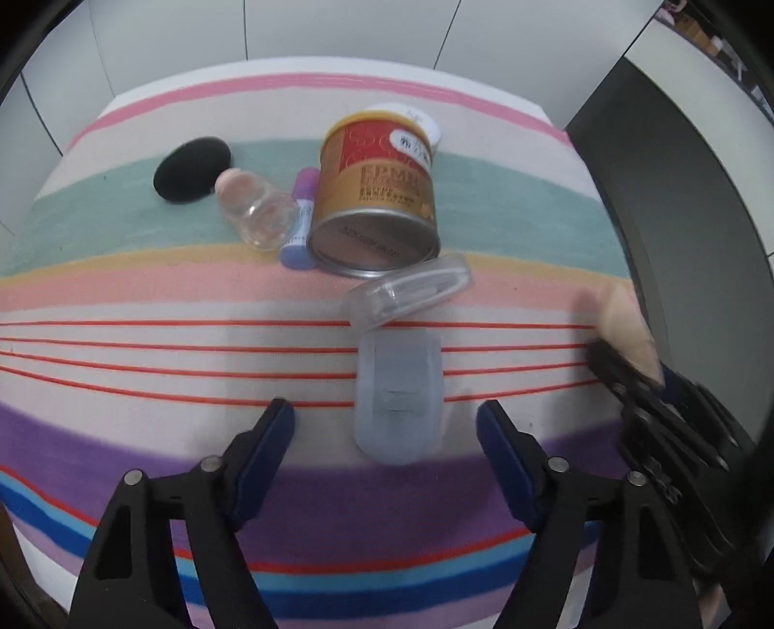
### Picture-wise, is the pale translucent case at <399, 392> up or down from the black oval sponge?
down

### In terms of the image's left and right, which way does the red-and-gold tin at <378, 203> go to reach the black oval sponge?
left

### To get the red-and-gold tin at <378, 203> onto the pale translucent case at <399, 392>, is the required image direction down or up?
down

